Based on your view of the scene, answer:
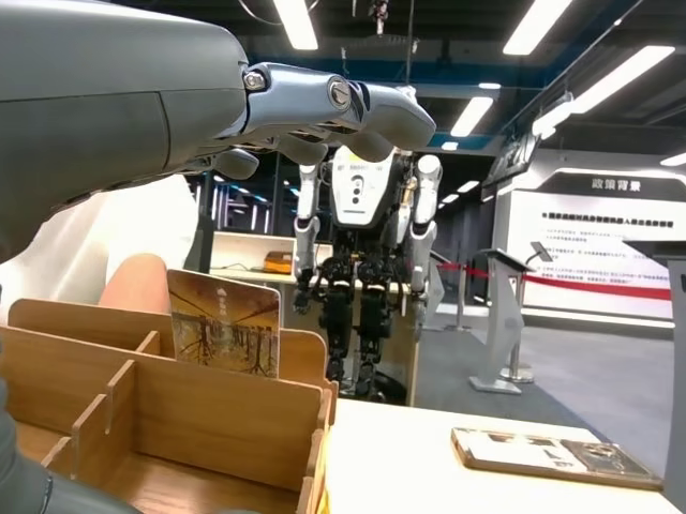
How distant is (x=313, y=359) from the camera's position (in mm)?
247

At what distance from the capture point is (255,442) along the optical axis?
0.706 feet

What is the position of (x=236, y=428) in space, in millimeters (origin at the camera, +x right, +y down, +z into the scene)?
(-51, 82, 217)

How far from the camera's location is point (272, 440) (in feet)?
0.701

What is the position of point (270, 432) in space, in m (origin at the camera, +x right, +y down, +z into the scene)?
(-0.034, 0.082, 0.213)

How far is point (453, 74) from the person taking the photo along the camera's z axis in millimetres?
4573

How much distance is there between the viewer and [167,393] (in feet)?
0.732

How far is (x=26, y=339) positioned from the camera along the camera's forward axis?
0.240m

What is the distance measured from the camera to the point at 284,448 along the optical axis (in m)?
0.213

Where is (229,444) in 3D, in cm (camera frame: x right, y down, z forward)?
(-5.4, 9.0, 21.8)

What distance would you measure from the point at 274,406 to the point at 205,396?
0.117 ft

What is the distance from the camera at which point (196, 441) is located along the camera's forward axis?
22.1 centimetres

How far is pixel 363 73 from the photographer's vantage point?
4576 millimetres
